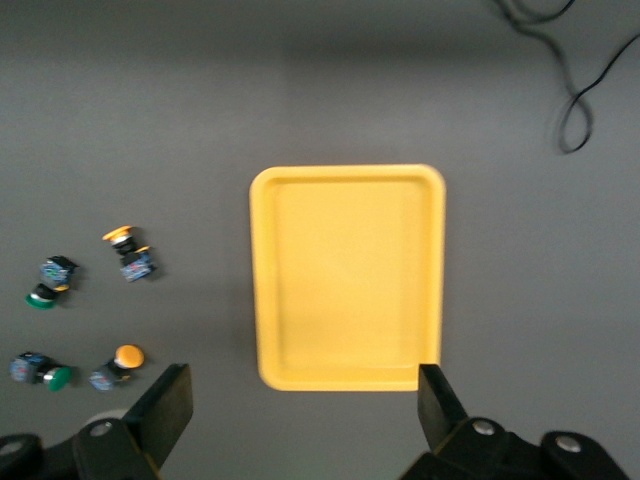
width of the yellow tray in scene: 27 cm.
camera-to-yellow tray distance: 57 cm.
